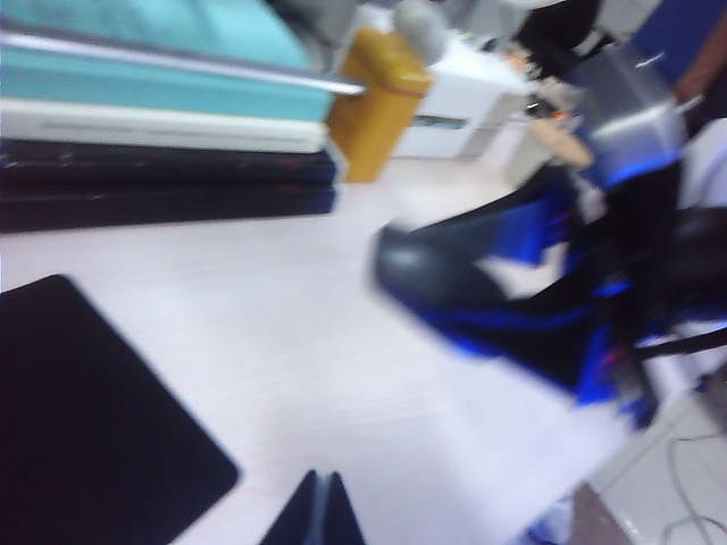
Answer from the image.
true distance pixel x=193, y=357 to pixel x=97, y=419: 7 centimeters
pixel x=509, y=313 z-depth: 25 centimeters
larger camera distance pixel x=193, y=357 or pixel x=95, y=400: pixel x=193, y=357
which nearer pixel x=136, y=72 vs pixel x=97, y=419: pixel x=97, y=419
